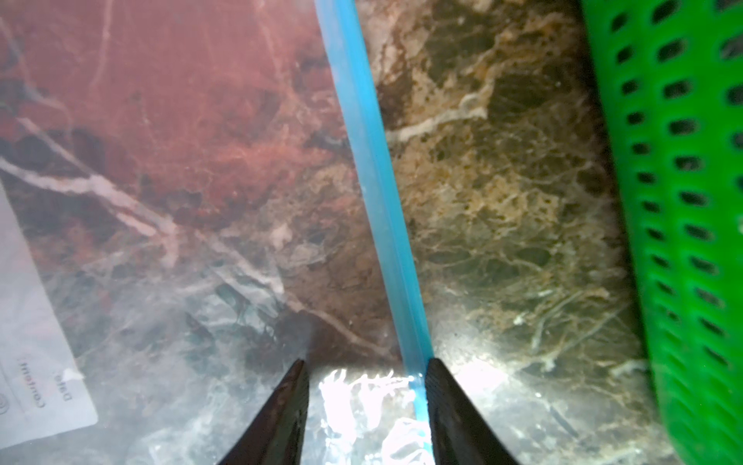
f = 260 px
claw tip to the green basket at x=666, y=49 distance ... 11.6 cm.
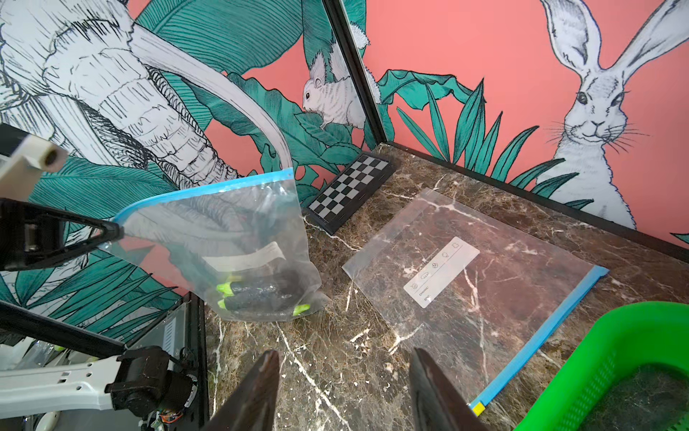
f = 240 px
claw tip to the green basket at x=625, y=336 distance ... 30.1 cm.
